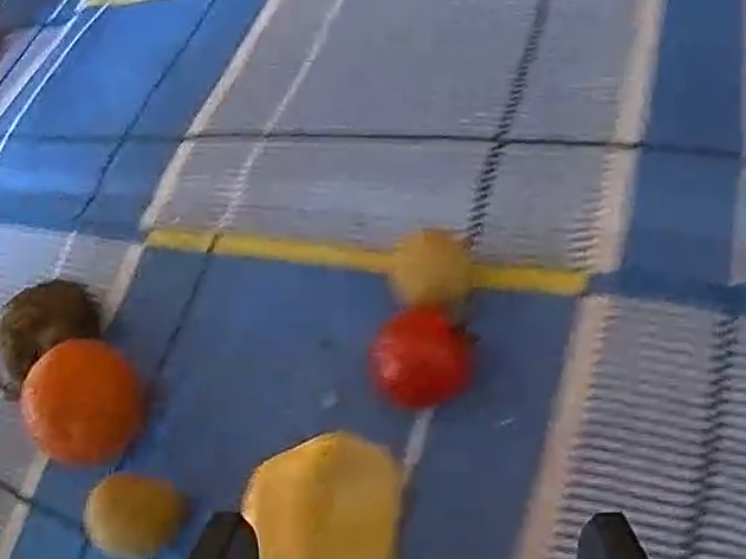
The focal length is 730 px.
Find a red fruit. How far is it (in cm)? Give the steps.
Location: (421, 352)
Endpoints: (369, 357), (471, 357)
Span in pixels = 471 − 369 = 102 px
Actual span ≈ 2.7 cm
Distance = focal length × actual span ÷ span in pixels = 730 × 2.7 ÷ 102 = 19.3 cm
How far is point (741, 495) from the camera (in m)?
0.157
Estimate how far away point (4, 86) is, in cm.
38.1
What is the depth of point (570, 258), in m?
0.200
